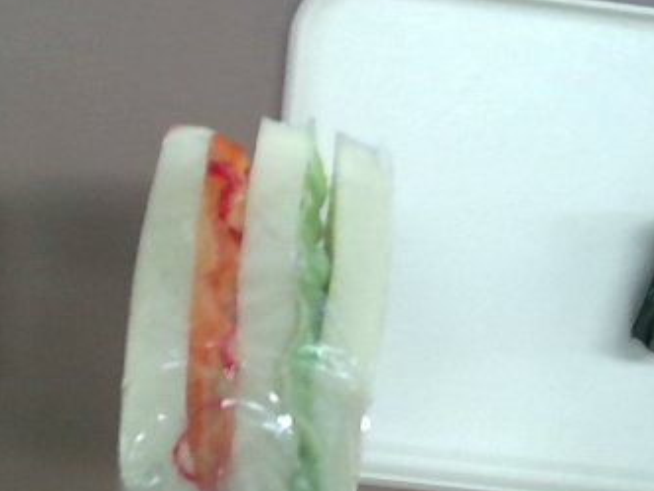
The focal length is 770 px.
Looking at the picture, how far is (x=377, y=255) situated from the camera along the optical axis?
146 millimetres

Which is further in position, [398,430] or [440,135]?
[398,430]

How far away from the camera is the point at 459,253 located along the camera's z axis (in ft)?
1.289

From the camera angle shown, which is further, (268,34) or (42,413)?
(42,413)

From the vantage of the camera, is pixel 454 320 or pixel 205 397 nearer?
pixel 205 397

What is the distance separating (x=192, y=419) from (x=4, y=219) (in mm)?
319

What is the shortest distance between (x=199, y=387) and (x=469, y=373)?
11.79 inches

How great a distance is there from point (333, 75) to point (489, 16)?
0.079 meters

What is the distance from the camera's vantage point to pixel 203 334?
0.431 feet

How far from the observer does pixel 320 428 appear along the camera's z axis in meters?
0.128

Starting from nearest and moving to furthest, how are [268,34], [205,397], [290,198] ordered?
[205,397]
[290,198]
[268,34]

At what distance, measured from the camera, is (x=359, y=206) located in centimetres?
14.9

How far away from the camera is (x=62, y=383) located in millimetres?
422

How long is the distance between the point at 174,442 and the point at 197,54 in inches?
11.48

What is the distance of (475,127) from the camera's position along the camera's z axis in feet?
1.245

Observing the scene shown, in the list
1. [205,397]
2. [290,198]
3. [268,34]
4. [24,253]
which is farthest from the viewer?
[24,253]

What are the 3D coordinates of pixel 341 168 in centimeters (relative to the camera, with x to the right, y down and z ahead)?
(0.3, -1.5, 15.7)

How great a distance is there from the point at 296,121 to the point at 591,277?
171 millimetres

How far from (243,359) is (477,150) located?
0.276m

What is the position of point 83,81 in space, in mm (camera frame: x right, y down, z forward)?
(-121, -81, 389)

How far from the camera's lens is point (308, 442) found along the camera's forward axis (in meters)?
0.126

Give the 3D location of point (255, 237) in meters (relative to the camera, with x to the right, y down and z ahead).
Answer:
(-0.013, -0.001, 0.140)

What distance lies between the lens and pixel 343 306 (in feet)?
0.451
